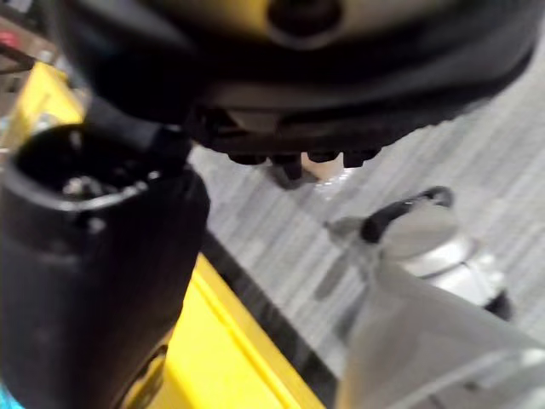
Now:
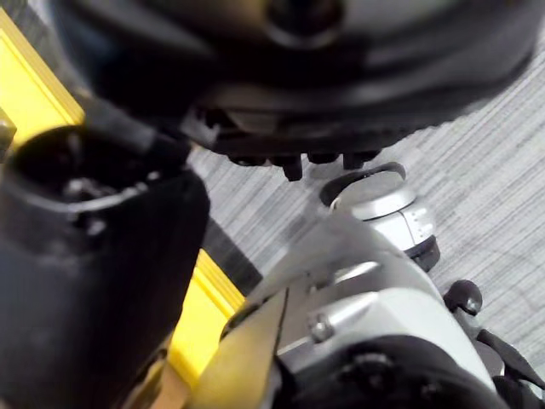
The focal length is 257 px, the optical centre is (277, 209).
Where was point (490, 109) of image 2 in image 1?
out of view
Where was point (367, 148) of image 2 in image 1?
on the gripper
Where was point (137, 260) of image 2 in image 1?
on the gripper
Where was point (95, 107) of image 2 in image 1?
on the gripper
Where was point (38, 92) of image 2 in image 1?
hidden
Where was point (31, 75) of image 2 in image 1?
hidden
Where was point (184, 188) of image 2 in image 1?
on the gripper
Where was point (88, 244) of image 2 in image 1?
on the gripper
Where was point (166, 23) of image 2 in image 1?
on the gripper
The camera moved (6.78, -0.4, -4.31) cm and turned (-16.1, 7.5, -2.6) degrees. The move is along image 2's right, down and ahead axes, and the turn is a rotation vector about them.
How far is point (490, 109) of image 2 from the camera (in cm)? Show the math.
Match in image 1: out of view, so can't triangulate
Estimated depth ≈ 49.2 cm
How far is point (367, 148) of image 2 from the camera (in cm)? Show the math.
Match in image 1: it moves with the camera, so can't triangulate
Estimated depth ≈ 8.2 cm
